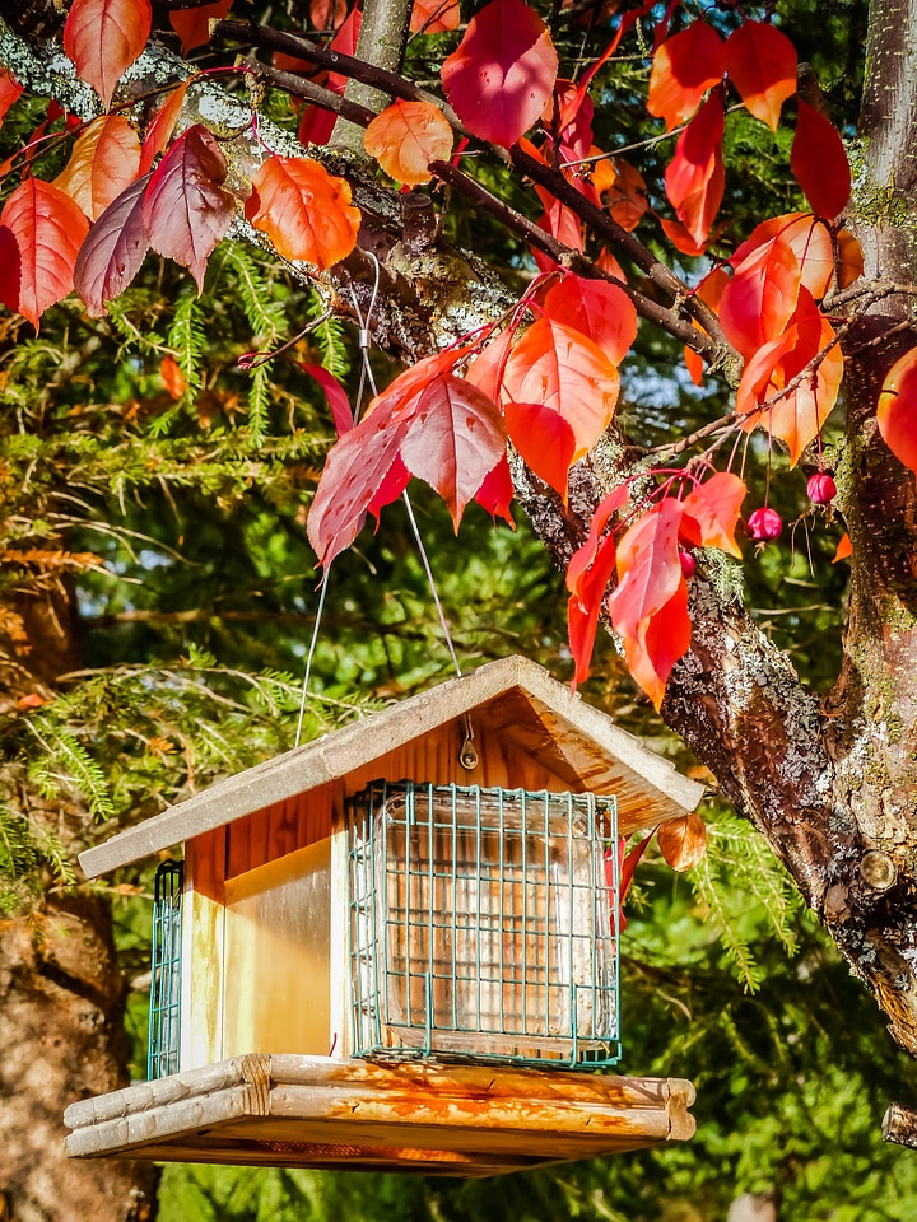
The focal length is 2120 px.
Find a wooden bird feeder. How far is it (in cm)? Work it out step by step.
Location: (401, 943)
Edge pixels: (70, 1152), (671, 770)
Size in the image = √((671 − 70)² + (1152 − 770)²) = 712 px
Physical size ≈ 37.3 cm
Depth = focal length × physical size ÷ size in the image = 2120 × 37.3 ÷ 712 = 111.1 cm
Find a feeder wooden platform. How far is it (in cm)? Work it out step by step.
Location: (380, 1114)
Edge pixels: (64, 1119), (690, 1119)
Size in the image = 690 − 64 = 626 px
Physical size ≈ 31.1 cm
Depth = focal length × physical size ÷ size in the image = 2120 × 31.1 ÷ 626 = 105.3 cm
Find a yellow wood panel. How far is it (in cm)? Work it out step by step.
Location: (204, 952)
Edge pixels: (199, 1067), (209, 833)
Size in the image = √((209 − 199)² + (1067 − 833)²) = 234 px
Physical size ≈ 12.9 cm
Depth = focal length × physical size ÷ size in the image = 2120 × 12.9 ÷ 234 = 116.9 cm
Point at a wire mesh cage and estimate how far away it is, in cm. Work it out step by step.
Location: (484, 924)
Edge pixels: (382, 782), (583, 1067)
Size in the image = √((583 − 382)² + (1067 − 782)²) = 349 px
Physical size ≈ 18.2 cm
Depth = focal length × physical size ÷ size in the image = 2120 × 18.2 ÷ 349 = 110.6 cm
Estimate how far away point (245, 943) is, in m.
1.159
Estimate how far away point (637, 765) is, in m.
1.135
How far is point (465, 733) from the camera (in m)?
1.151
